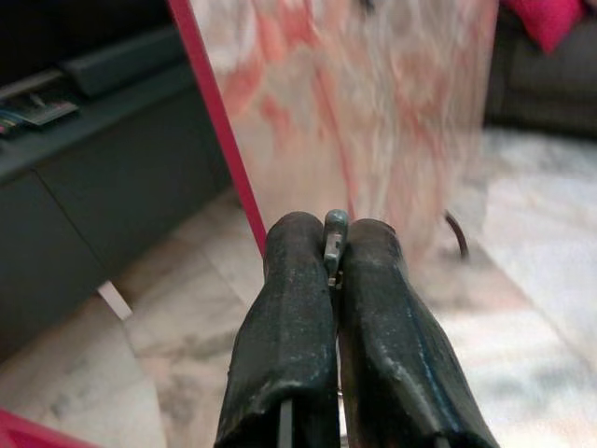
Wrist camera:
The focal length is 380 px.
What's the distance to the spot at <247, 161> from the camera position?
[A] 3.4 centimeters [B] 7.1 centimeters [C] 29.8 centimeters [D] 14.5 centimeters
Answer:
C
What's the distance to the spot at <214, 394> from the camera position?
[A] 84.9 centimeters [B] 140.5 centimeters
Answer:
A
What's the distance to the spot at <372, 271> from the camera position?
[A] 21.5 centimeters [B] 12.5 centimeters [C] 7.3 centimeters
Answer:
C
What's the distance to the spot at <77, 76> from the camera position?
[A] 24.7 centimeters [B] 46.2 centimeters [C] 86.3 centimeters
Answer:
C
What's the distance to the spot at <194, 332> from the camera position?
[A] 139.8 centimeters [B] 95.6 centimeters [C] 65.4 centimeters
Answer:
B
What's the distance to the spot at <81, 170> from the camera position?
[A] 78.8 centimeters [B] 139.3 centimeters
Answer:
A
